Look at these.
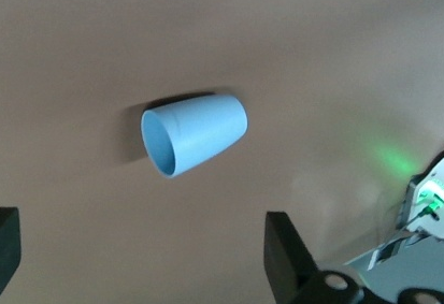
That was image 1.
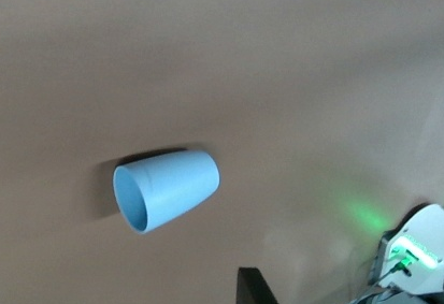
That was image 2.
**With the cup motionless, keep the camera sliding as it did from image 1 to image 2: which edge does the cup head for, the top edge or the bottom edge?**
The bottom edge

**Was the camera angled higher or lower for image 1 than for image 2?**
Lower

